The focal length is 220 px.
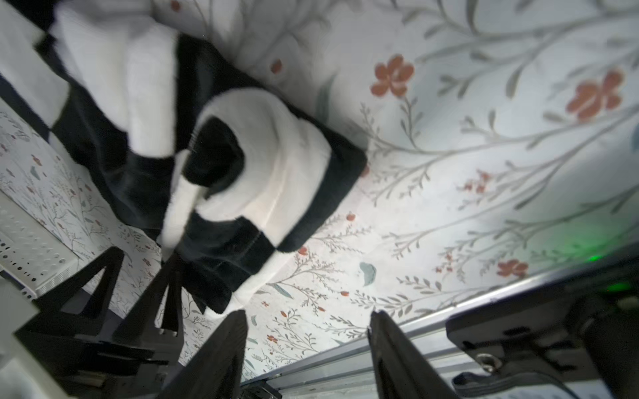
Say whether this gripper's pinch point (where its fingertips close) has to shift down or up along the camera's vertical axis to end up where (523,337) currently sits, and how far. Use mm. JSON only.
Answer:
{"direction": "down", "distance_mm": 32}

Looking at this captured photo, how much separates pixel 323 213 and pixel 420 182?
61 millimetres

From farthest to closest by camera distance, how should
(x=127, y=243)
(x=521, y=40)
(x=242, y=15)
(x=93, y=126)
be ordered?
1. (x=127, y=243)
2. (x=93, y=126)
3. (x=242, y=15)
4. (x=521, y=40)

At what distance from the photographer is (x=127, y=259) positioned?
389 mm

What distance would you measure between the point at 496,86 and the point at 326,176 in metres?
0.087

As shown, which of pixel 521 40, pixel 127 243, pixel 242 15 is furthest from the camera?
pixel 127 243

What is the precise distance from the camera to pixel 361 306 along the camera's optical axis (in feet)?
0.706

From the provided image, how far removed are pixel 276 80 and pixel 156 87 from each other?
6.9 centimetres

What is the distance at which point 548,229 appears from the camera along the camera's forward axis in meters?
0.122

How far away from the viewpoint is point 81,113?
0.538ft

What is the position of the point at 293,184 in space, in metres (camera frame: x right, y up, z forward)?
(-0.010, 0.007, 0.128)

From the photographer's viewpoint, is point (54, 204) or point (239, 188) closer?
point (239, 188)

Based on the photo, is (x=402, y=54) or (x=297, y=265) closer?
(x=402, y=54)

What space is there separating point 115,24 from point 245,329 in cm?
16.7

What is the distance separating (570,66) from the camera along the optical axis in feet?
0.295

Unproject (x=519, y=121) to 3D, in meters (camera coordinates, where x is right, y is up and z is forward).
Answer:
(0.097, 0.033, 0.104)

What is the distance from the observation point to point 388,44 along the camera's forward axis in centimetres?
10.8

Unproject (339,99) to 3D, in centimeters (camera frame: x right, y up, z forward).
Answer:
(1.6, 5.2, 12.8)

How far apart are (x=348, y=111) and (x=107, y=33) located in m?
0.140

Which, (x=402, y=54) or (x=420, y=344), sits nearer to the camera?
(x=402, y=54)

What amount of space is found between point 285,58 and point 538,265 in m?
0.188

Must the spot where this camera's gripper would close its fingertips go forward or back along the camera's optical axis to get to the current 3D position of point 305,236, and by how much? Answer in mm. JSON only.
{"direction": "forward", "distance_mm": 59}

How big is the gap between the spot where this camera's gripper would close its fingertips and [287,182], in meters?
0.069

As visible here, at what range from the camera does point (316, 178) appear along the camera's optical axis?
12.6 cm

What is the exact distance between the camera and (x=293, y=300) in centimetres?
25.4

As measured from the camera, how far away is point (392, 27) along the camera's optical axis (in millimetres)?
104

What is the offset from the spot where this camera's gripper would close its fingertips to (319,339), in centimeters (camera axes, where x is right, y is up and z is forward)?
(0.9, -11.6, 18.4)
